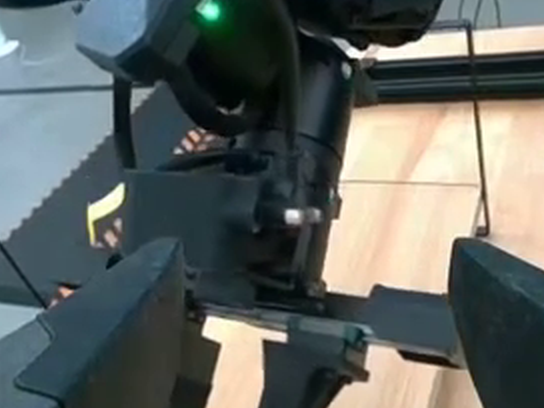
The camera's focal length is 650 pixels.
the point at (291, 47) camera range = 0.252 m.
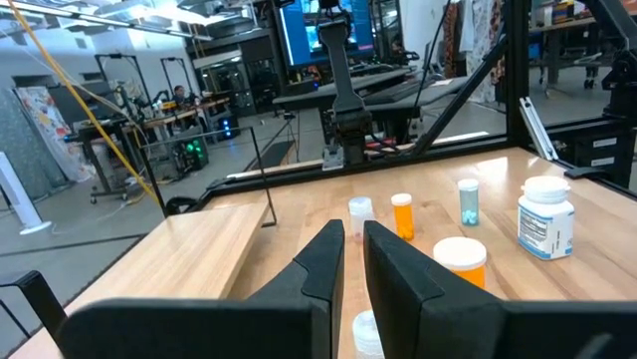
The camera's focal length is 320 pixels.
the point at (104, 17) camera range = 4.582 m.
